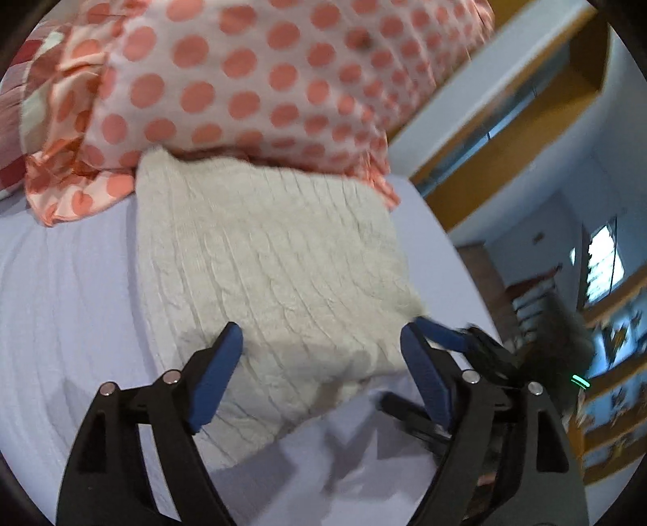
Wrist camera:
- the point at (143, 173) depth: 0.144 m
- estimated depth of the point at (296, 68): 0.169 m
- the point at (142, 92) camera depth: 0.112 m
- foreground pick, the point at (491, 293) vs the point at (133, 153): The point at (133, 153)
